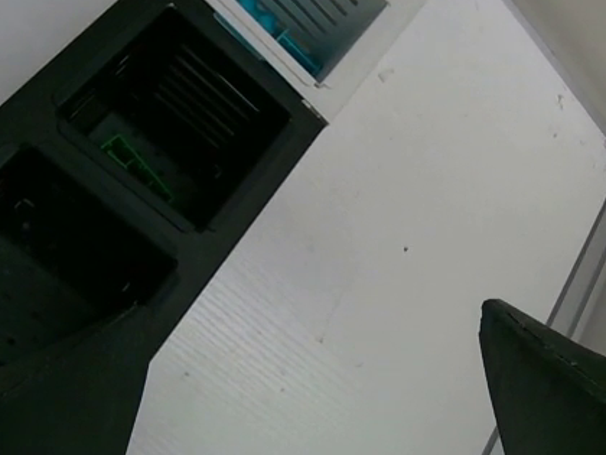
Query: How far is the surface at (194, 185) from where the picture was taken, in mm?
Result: about 366 millimetres
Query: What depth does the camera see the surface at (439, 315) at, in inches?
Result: about 18 inches
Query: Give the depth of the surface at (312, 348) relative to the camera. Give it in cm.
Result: about 41 centimetres
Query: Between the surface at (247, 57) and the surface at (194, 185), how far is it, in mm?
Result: about 115 millimetres
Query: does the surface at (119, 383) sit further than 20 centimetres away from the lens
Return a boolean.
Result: false
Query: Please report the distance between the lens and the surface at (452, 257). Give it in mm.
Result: about 478 millimetres
